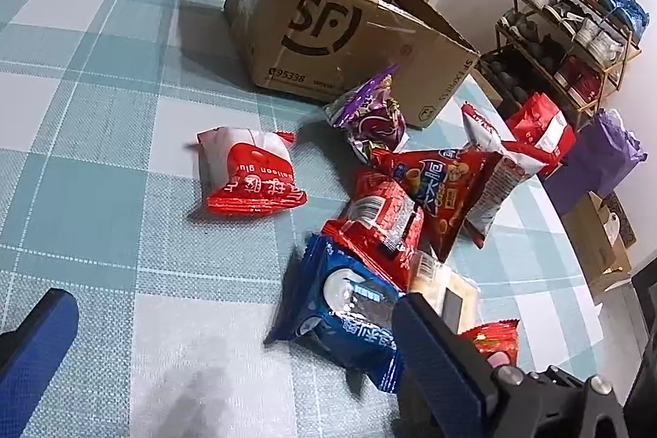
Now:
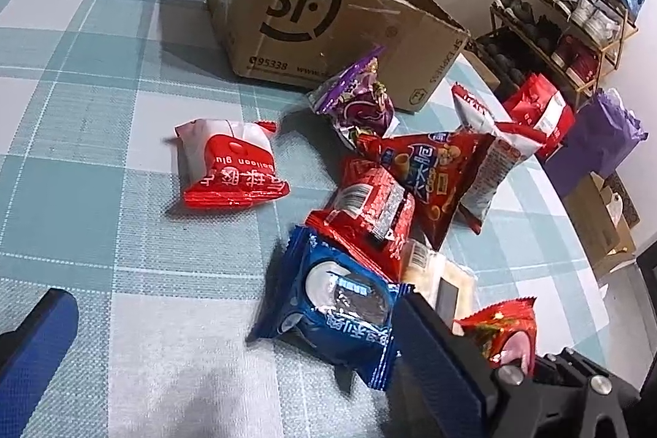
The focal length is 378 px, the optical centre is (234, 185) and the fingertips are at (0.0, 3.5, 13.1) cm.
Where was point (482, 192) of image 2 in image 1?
[487, 208]
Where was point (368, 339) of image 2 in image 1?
[380, 343]
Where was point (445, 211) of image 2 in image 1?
[452, 224]
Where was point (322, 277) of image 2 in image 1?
[339, 284]
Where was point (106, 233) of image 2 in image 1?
[129, 234]
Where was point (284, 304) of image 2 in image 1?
[301, 308]
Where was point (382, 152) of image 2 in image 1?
[394, 166]
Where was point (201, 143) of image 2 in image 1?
[223, 151]
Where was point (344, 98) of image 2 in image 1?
[360, 112]
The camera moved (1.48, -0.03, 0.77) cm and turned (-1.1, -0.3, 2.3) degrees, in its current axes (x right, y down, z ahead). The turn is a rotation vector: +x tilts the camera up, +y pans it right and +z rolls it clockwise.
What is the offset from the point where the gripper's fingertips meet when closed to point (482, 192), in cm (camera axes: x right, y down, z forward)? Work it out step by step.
Same point in image 1: (487, 208)
Lens distortion: too large to triangulate
Estimated depth ≈ 27.2 cm
Right of the camera ≈ 21.2 cm
Down from the camera ≈ 0.6 cm
Offset = (right, down, depth) − fingertips = (21.2, 0.6, 27.2) − (0.0, 3.5, 13.1) = (21.2, -2.9, 14.1) cm
Would closing now pinch that exact spot? no
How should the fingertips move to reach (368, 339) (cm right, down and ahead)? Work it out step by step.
Same point in image 1: (380, 343)
Lens distortion: too large to triangulate
Estimated depth ≈ 18.0 cm
Right of the camera ≈ 7.1 cm
Down from the camera ≈ 8.2 cm
Offset = (right, down, depth) − fingertips = (7.1, 8.2, 18.0) − (0.0, 3.5, 13.1) = (7.1, 4.7, 4.9) cm
Would closing now pinch that exact spot? no
